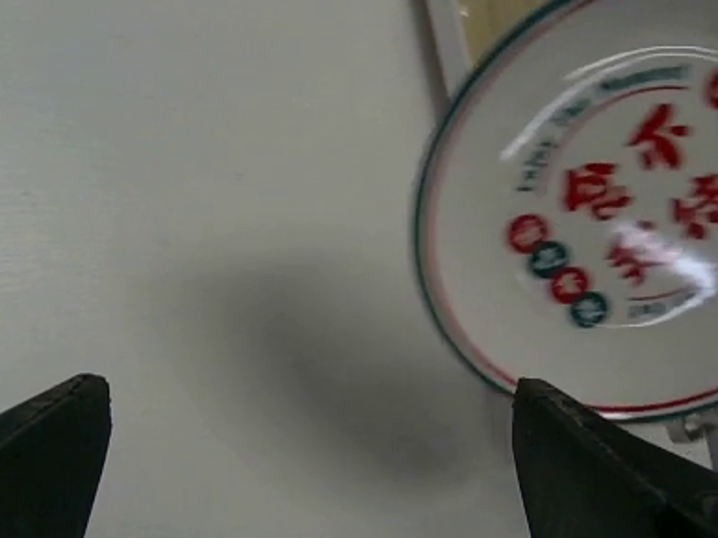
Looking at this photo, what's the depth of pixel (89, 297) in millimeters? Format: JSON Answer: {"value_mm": 367}
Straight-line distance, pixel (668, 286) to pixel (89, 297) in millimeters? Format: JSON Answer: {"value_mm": 276}
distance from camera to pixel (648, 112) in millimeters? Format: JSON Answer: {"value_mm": 295}
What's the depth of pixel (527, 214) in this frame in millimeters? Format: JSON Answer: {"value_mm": 310}
